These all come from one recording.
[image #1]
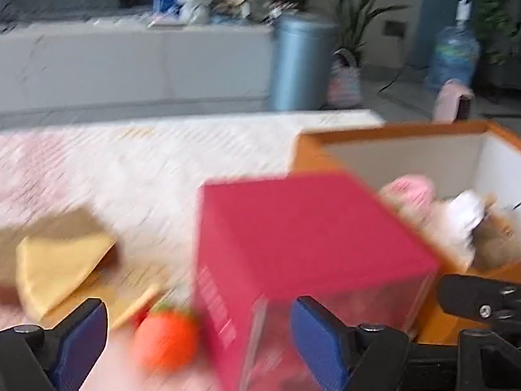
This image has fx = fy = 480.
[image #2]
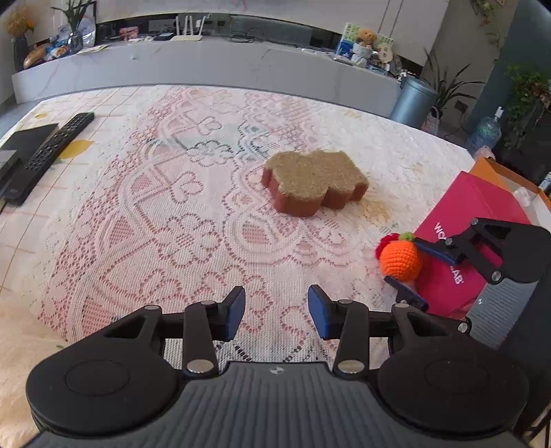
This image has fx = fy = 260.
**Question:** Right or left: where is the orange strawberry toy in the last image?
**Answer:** right

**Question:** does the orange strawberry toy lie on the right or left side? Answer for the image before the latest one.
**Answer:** left

